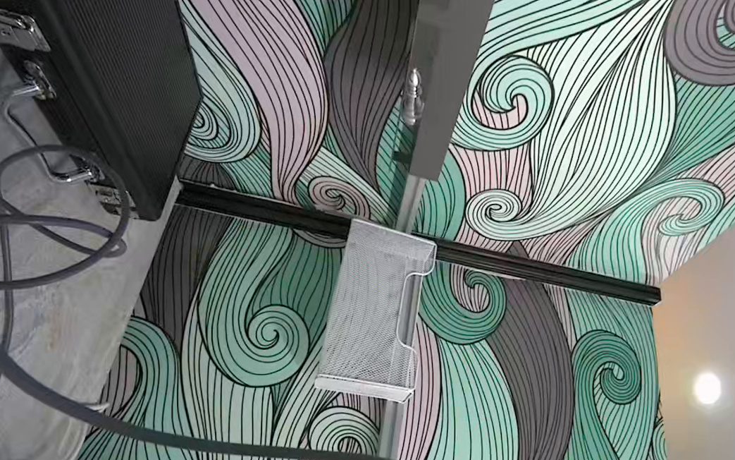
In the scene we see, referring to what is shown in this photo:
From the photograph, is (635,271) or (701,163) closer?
(701,163)

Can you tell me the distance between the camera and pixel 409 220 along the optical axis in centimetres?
85.0

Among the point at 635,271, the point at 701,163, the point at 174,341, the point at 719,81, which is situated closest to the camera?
the point at 719,81

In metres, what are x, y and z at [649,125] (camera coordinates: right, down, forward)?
(0.395, -0.138, 0.631)

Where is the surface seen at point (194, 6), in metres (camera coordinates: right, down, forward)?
(-0.197, -0.243, 0.665)

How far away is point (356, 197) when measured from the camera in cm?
89.0

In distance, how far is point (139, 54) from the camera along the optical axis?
1.856 ft

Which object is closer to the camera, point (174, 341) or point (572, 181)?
point (572, 181)

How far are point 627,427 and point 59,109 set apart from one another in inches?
36.41

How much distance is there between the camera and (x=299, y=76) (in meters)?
0.714

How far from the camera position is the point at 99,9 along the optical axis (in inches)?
19.27

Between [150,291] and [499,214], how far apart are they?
59.8 cm

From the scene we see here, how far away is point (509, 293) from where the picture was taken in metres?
0.910

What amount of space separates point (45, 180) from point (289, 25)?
31.2 cm

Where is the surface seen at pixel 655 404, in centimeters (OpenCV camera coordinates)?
(56.8, 31.9, 81.7)

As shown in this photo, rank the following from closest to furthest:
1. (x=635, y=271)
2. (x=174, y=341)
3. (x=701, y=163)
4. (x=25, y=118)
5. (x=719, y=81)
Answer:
1. (x=25, y=118)
2. (x=719, y=81)
3. (x=701, y=163)
4. (x=174, y=341)
5. (x=635, y=271)

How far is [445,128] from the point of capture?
507mm

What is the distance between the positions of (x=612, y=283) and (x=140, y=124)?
2.771ft

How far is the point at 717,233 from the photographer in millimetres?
763

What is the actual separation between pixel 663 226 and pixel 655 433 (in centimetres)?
37.1

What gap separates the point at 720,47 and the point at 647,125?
124 millimetres

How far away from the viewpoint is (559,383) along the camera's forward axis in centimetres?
82.3

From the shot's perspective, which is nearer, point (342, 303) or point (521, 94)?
point (521, 94)
